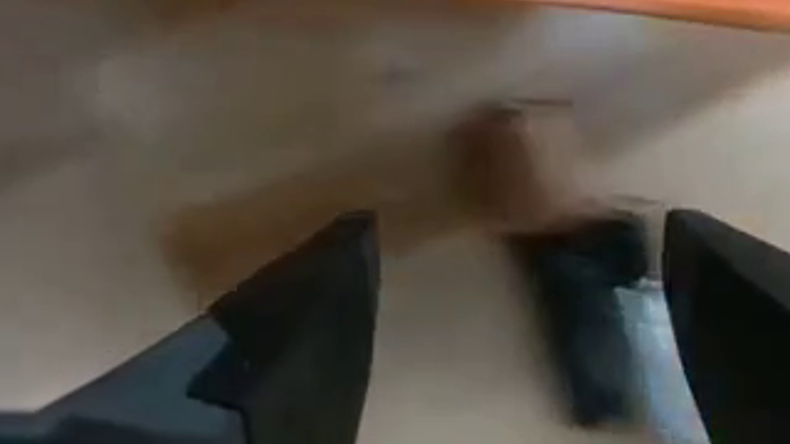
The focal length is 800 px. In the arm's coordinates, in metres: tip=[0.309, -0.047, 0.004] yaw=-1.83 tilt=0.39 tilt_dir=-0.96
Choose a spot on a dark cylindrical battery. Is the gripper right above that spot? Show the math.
Dark cylindrical battery: at (576, 314)
Where the gripper would land: (496, 226)
Error right in the picture: about 0.011 m
Error up in the picture: about -0.013 m
Picture right, in the arm's axes = (cos(yaw), sin(yaw)) = (cos(-1.83), sin(-1.83)) = (-0.256, -0.967)
Picture up, in the arm's axes = (-sin(yaw), cos(yaw)) = (0.967, -0.256)
Move = error right * picture right + error up * picture up = 0.011 * (-0.256, -0.967) + (-0.013) * (0.967, -0.256) = (-0.015, -0.007) m
Goal = tip + move = (0.309, -0.047) + (-0.015, -0.007) = (0.294, -0.054) m
Distance to move = sqrt((-0.015)^2 + (-0.007)^2) = 0.017 m
Lined up (within 0.02 m)? 0.017 < 0.02, so yes
